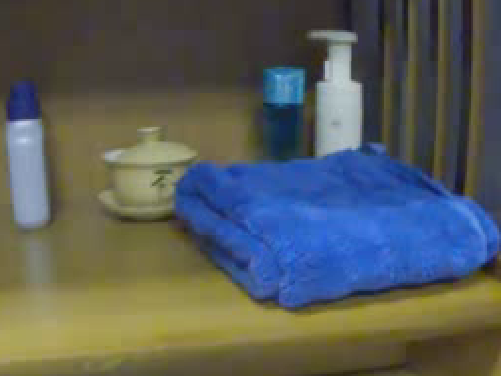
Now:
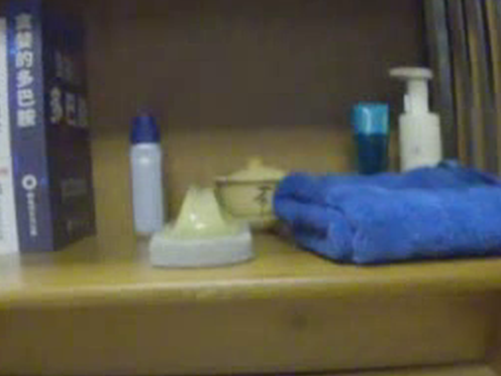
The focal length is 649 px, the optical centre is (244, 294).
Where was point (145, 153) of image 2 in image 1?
[24, 131]
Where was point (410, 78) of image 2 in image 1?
[333, 41]
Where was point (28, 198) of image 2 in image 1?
out of view
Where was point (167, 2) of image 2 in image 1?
out of view
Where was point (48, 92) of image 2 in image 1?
out of view
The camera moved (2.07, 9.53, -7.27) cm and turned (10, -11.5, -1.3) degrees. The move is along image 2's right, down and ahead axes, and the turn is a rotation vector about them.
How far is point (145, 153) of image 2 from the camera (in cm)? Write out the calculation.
Same point in image 1: (24, 131)
Lens distortion: too large to triangulate
Estimated depth ≈ 61.8 cm
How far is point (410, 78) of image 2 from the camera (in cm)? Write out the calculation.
Same point in image 1: (333, 41)
Lens distortion: too large to triangulate
Estimated depth ≈ 62.6 cm
